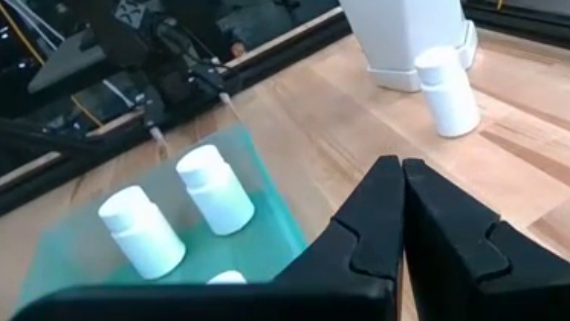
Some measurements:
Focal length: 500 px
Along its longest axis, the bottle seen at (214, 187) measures 79 millimeters.
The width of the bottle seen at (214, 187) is 40 millimeters.
